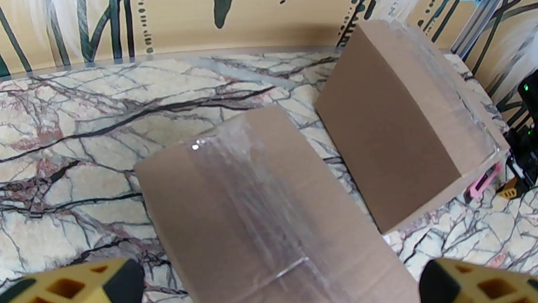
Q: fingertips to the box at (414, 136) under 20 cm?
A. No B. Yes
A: A
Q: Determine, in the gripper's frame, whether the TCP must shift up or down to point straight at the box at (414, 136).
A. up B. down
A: B
